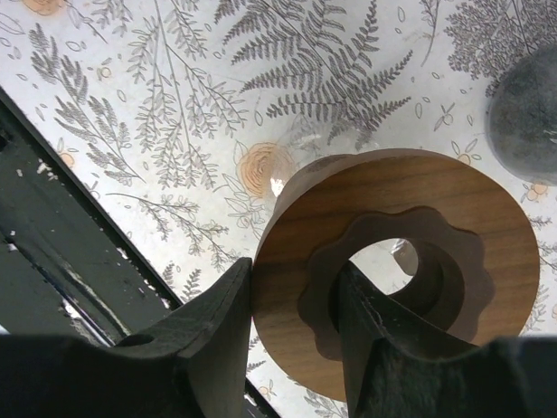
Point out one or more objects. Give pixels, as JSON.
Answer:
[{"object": "round wooden ring", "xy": [403, 266]}]

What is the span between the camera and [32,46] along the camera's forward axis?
0.829 ft

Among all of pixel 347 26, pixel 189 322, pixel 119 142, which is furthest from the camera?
pixel 119 142

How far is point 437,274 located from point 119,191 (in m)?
0.22

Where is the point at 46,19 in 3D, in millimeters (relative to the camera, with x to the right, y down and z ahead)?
(-142, -116, 247)

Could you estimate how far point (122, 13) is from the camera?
24.4 cm

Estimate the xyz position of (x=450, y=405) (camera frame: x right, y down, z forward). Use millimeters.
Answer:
(20, 23, 44)

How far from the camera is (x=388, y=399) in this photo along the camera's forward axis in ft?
0.20

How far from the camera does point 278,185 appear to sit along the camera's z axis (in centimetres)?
27.4

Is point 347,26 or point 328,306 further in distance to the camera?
point 347,26

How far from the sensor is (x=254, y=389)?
1.085ft

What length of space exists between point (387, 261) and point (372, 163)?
18.6 centimetres

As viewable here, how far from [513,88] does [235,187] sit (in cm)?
19.4

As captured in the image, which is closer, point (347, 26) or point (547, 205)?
point (347, 26)

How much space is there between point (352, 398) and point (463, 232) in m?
0.06

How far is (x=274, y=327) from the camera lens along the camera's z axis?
0.14 metres

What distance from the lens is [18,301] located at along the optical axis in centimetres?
30.4

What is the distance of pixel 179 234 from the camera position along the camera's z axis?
0.29 metres
